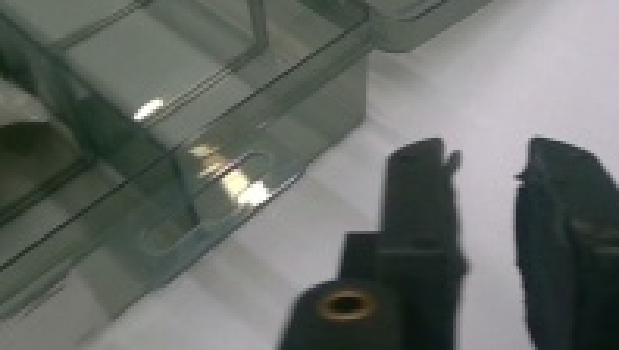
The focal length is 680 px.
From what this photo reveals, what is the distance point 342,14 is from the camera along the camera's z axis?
18.3 cm

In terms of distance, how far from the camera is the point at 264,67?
0.738 feet

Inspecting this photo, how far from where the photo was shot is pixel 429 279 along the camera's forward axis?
0.242 feet

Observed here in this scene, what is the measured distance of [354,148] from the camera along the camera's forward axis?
204 millimetres

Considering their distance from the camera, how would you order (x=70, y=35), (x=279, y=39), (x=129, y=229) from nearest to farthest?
(x=129, y=229) < (x=279, y=39) < (x=70, y=35)

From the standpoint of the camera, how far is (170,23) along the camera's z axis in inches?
9.52

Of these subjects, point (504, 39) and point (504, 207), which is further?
point (504, 39)

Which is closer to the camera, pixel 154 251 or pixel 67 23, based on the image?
pixel 154 251

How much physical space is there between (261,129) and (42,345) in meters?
0.066

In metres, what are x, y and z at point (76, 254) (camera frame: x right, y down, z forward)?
(-0.045, 0.016, 0.146)

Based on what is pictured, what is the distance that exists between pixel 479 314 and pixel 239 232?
68 millimetres

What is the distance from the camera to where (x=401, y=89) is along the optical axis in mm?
217

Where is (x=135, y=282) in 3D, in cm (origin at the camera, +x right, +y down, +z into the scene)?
(-4.0, 2.5, 17.0)

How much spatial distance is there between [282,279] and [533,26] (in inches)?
5.01

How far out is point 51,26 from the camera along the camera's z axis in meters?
0.246

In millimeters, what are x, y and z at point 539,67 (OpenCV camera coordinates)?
(77, -36, 219)

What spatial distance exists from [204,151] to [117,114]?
0.026 m

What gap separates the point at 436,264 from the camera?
7.3 centimetres

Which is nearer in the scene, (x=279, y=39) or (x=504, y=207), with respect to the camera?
(x=504, y=207)

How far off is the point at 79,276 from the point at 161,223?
0.019 metres

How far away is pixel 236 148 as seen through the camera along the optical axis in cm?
16.2

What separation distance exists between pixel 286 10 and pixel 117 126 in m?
0.064

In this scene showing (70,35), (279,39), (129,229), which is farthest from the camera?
(70,35)
